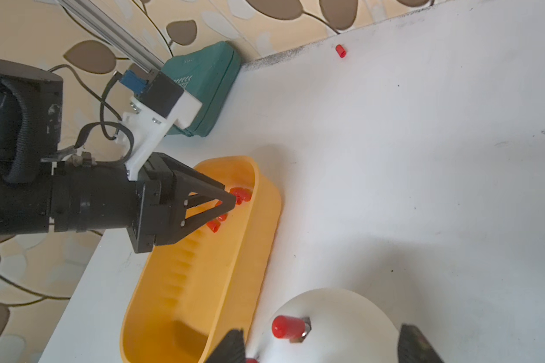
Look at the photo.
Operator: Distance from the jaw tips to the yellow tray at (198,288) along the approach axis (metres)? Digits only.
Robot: 0.243
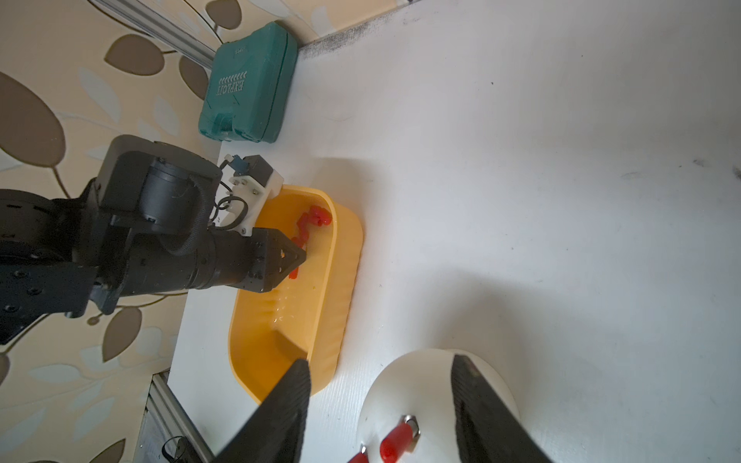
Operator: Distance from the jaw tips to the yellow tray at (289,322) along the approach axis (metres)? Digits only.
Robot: 0.225
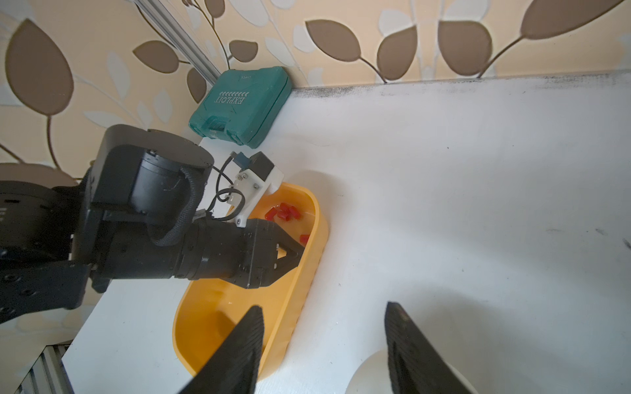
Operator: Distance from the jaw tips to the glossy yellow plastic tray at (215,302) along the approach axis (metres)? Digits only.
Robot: 0.176
